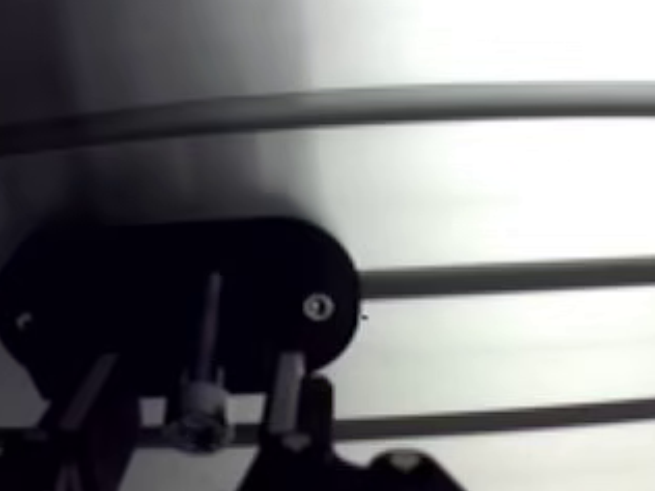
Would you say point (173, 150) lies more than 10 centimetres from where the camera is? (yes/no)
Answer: yes
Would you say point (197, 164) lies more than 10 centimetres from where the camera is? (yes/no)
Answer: yes
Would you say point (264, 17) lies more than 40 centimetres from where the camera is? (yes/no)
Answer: no
